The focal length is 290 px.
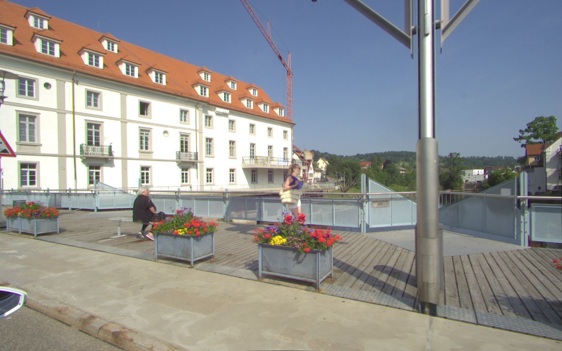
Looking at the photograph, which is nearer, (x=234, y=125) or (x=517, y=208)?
(x=517, y=208)

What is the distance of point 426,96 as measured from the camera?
2929mm

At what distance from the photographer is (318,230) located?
780 cm

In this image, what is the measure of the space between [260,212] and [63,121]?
77.4 feet

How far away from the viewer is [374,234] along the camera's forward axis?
7.25 m

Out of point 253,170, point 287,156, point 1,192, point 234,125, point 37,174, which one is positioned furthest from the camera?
point 287,156

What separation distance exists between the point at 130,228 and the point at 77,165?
20.8 meters

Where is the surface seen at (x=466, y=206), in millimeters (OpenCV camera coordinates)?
(4587, 608, 7138)

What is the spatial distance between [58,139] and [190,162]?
40.8 feet

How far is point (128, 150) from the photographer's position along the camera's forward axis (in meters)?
27.8

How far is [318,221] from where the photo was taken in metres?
8.02

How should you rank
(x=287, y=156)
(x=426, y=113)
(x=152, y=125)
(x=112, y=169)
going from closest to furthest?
(x=426, y=113) < (x=112, y=169) < (x=152, y=125) < (x=287, y=156)

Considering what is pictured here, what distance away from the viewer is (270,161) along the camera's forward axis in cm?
4298

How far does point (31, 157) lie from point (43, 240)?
20668 mm

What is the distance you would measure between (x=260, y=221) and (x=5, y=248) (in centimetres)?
595

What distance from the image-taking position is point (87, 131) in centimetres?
2518

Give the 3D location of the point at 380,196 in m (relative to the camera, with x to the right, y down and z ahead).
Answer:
(2.59, 0.40, 7.53)

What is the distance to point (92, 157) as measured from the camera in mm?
25478

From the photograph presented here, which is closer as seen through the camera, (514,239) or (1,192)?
(514,239)

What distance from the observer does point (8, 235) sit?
24.7ft

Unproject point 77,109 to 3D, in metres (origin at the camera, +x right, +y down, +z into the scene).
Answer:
(-17.47, -5.90, 24.58)

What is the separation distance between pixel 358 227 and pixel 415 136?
188 inches

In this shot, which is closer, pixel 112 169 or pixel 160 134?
pixel 112 169
